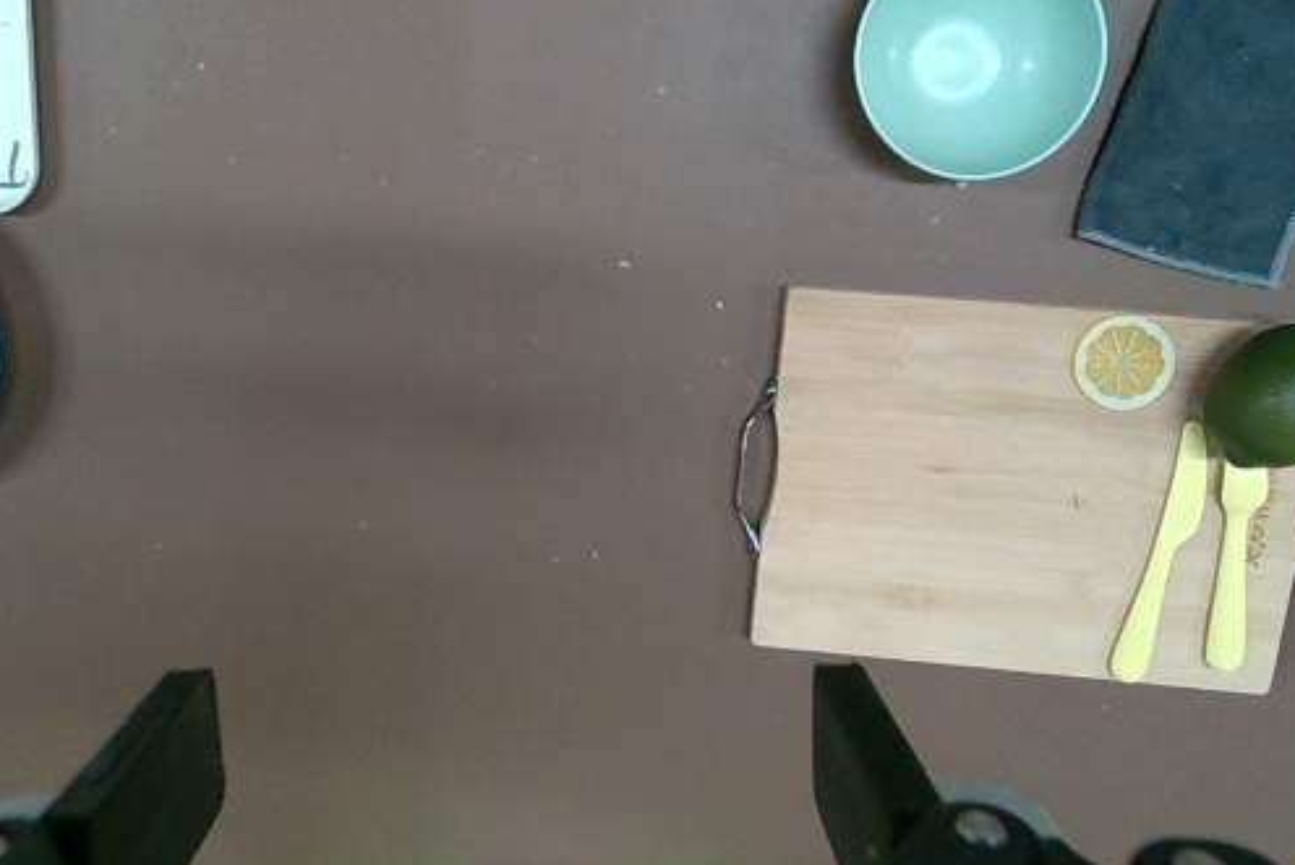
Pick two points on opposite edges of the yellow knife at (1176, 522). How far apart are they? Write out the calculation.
Real size ≈ 16.5 cm
Edges: (1127, 681), (1204, 434)
Size in pixels = √((1204 - 1127)² + (681 - 434)²) = 259 px
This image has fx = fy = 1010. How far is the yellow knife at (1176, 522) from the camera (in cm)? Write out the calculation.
Distance = focal length · real size / size in pixels = 1010 · 16.5 / 259 = 64.3 cm
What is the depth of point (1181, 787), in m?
0.656
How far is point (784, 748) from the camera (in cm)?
67.7
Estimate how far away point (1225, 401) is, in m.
0.563
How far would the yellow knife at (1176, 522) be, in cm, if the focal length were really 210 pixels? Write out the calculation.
Distance = focal length · real size / size in pixels = 210 · 16.5 / 259 = 13.4 cm
